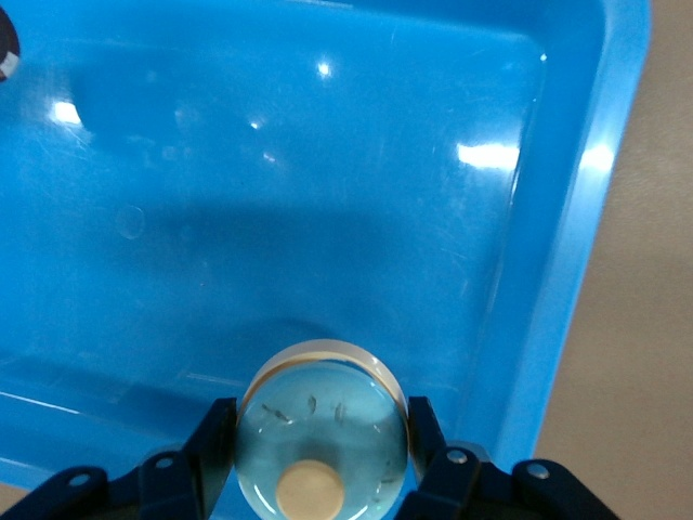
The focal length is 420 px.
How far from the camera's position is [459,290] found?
0.186m

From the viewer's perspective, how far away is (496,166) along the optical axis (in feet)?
0.577

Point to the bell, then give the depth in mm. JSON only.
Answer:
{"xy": [323, 428], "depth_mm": 123}

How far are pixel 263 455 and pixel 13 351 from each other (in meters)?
0.188

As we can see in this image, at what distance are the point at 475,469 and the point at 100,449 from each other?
0.637 feet

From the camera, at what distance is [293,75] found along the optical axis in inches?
7.20

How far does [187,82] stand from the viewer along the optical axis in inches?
7.47

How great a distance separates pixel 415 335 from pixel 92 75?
0.635 feet

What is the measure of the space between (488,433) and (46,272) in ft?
0.748

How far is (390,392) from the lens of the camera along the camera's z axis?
0.455 feet

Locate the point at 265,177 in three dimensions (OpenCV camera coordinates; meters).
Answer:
(-0.038, -0.039, 0.191)

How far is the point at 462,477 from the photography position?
0.338ft

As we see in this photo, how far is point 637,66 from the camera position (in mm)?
140

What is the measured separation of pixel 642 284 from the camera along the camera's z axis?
179mm

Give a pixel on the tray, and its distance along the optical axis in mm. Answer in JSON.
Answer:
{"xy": [563, 281], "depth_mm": 153}

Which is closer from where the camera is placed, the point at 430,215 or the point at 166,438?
the point at 430,215

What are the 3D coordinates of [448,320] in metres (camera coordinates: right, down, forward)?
(0.045, 0.026, 0.189)

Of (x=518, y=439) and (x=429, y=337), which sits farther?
(x=429, y=337)
